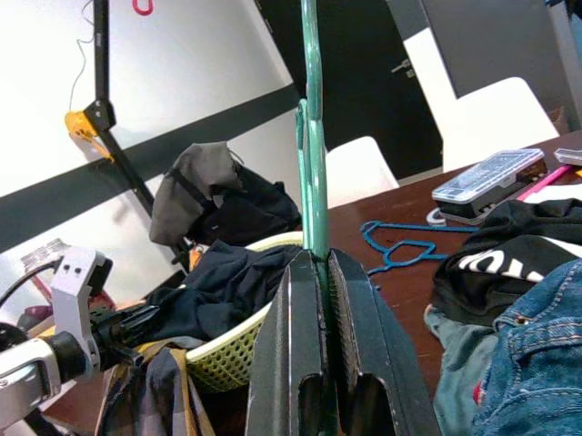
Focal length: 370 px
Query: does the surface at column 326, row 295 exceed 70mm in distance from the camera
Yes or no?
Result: yes
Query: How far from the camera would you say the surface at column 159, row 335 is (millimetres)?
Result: Roughly 420mm.
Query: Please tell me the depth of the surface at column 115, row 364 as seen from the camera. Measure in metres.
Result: Depth: 0.384m.
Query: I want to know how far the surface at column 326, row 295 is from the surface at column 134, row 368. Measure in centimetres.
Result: That's roughly 33.3cm.
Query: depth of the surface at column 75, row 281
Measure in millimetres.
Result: Roughly 354mm.
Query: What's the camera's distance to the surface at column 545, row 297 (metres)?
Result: 0.197m.
